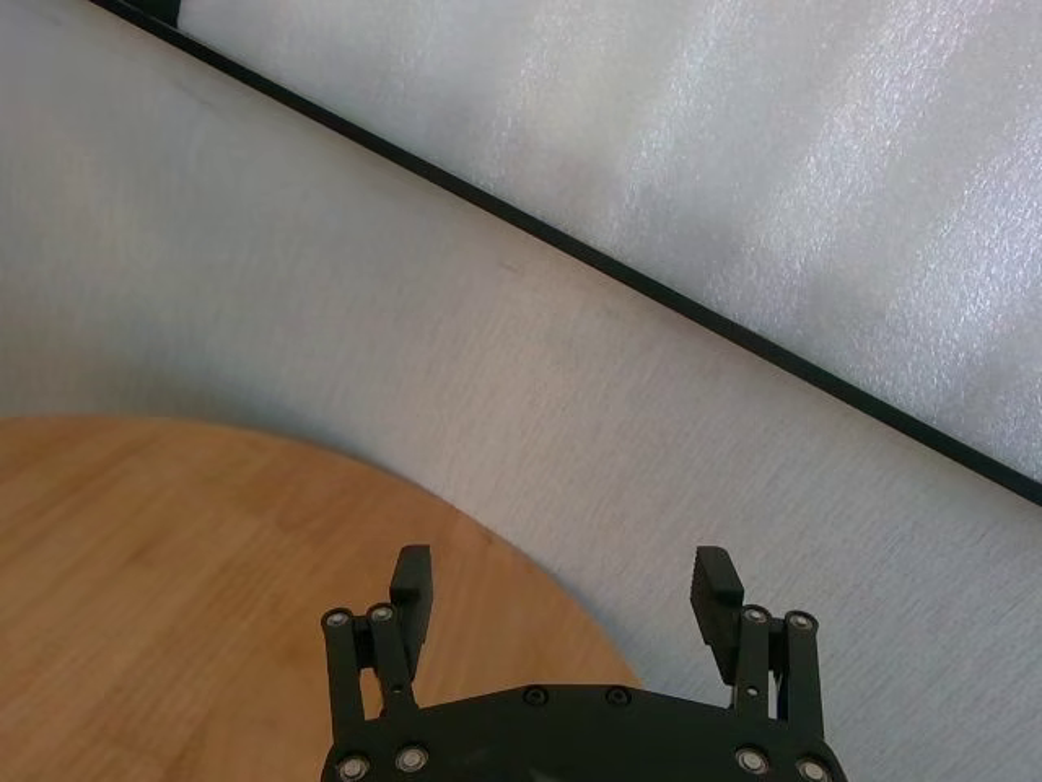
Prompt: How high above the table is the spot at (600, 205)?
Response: 276 mm.

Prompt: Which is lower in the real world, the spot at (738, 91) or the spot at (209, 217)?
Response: The spot at (209, 217).

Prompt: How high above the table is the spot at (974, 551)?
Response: 188 mm.

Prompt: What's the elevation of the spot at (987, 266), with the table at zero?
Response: 339 mm.

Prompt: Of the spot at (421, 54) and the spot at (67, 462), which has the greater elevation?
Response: The spot at (421, 54).

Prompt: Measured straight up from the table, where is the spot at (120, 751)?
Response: 0 mm.

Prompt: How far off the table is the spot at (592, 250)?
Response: 249 mm.

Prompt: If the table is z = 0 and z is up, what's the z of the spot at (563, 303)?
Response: 202 mm.

